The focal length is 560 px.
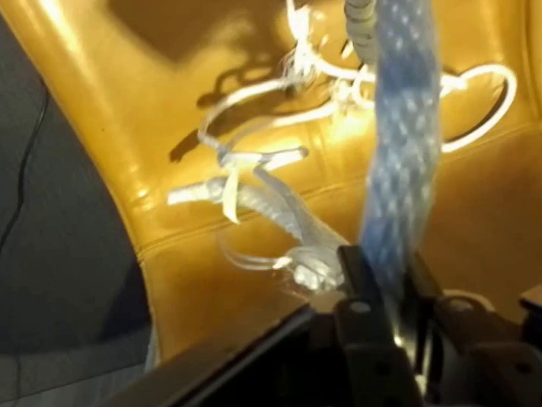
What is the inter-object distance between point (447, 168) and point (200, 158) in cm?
24.7

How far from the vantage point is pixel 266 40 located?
1.669ft

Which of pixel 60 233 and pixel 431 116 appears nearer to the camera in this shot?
pixel 431 116

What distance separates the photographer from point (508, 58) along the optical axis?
522 millimetres

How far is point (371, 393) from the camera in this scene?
0.292 ft

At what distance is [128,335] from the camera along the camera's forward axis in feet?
5.151

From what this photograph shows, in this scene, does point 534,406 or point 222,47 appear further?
point 222,47

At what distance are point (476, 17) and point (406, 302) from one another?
1.417 feet

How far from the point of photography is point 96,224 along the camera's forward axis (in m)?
1.401

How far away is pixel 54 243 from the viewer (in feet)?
4.676

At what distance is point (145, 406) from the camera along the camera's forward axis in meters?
0.092

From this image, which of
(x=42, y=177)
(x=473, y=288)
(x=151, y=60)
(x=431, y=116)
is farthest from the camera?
(x=42, y=177)

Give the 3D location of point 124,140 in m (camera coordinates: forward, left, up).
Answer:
(0.544, 0.141, 0.060)

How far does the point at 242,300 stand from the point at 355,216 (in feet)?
0.465

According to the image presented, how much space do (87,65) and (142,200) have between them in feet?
0.458

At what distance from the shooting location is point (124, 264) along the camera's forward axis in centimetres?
145.7

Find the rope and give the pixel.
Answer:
(403,112)

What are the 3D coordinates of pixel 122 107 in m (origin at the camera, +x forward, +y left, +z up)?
(0.529, 0.139, 0.090)
